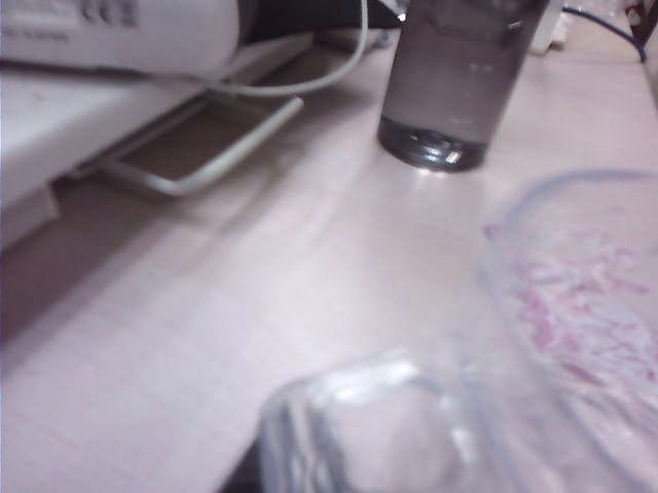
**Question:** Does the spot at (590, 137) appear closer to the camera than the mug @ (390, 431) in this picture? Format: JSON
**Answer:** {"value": false}

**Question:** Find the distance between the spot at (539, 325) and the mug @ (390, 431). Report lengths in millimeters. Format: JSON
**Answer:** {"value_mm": 85}

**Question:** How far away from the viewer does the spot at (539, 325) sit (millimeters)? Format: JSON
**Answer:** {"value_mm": 194}

